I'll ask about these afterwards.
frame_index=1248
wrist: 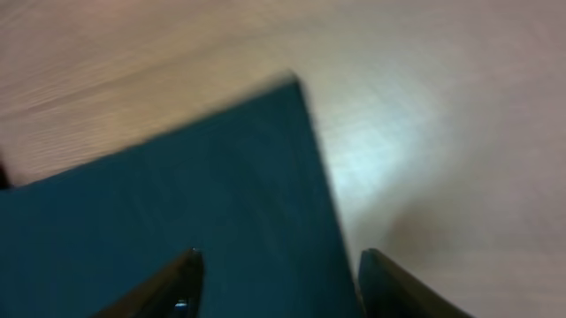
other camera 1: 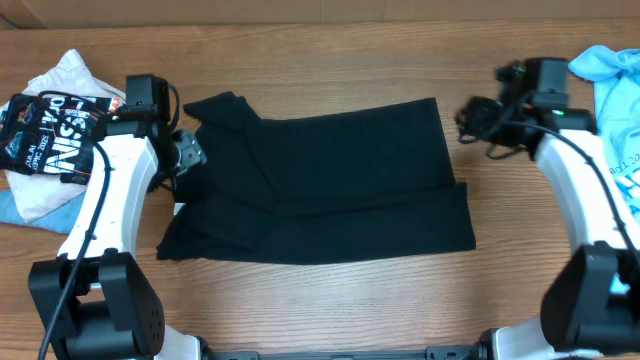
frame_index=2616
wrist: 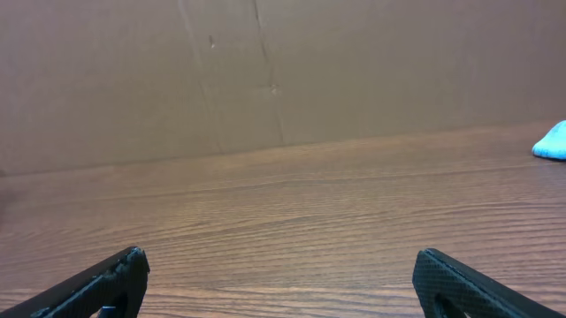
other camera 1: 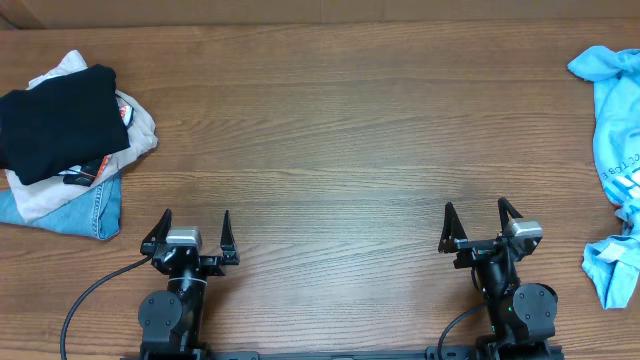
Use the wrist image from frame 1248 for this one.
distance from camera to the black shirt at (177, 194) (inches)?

10.9 inches

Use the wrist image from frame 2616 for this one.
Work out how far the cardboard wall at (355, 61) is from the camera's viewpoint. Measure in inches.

21.4 inches

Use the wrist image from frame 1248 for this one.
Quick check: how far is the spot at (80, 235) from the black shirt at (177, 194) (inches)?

5.4 inches

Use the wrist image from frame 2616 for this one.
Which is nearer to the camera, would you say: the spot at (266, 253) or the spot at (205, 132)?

the spot at (266, 253)

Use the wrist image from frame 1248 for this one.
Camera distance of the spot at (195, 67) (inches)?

11.2 inches

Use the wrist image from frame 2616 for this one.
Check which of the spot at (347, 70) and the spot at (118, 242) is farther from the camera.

the spot at (347, 70)

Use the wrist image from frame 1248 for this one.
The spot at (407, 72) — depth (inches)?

8.5 inches

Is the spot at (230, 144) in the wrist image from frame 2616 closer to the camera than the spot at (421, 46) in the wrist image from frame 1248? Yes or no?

no

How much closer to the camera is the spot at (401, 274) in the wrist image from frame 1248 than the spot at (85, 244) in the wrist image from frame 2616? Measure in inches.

14.5 inches

